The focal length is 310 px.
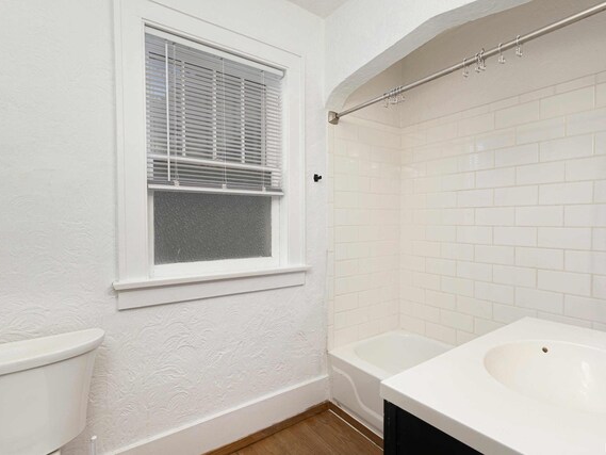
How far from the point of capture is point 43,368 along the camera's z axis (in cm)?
101

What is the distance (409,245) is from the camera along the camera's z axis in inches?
93.8

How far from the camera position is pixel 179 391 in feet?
4.85

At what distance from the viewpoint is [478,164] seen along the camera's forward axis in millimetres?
1963

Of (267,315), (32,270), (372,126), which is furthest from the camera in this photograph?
(372,126)

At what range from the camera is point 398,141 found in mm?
2400

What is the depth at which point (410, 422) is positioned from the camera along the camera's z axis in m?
0.75

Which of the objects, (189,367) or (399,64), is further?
(399,64)

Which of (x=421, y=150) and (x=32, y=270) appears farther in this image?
(x=421, y=150)

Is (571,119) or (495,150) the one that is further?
(495,150)

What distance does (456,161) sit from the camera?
2.08 meters

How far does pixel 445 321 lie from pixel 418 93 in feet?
5.46

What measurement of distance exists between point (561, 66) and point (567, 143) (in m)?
0.41

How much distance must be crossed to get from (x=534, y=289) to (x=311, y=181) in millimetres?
1412

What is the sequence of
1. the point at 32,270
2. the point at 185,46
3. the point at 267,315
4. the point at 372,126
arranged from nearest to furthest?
the point at 32,270 → the point at 185,46 → the point at 267,315 → the point at 372,126

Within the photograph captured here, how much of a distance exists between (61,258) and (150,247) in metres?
0.34

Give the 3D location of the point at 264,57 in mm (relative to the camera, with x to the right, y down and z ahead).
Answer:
(-210, -935, 1681)

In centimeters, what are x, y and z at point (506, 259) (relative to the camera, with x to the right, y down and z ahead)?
(122, 19, 186)

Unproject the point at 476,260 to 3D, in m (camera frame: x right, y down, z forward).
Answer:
(1.12, 0.21, 1.99)

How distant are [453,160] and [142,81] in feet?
6.21

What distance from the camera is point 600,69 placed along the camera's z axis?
1513 millimetres

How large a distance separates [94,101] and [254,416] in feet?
5.67

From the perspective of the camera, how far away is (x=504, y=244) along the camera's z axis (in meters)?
1.86
